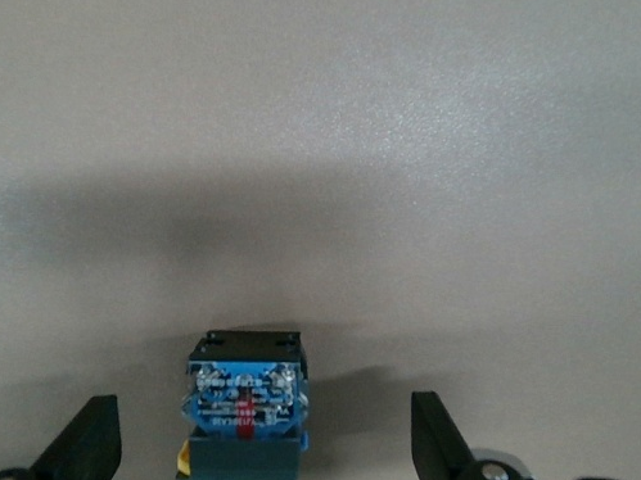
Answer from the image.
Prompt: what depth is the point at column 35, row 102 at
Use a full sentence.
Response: By my estimate, the point at column 35, row 102 is 16 centimetres from the camera.

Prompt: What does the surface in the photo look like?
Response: A plain, slightly shiny grey surface

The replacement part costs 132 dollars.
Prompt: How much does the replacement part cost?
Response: The replacement part costs 132 dollars.

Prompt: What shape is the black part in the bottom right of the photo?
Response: It is roughly a wedge that narrows towards the top.

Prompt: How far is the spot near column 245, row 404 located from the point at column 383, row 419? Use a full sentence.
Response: The actual distance between the spot near column 245, row 404 and the point at column 383, row 419 is close to 5 centimetres.

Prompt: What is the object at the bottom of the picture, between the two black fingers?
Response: It looks like a small electronic module with a blue circuit board.

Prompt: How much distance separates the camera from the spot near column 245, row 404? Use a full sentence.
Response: The range from the camera to the spot near column 245, row 404 is 15 centimetres.

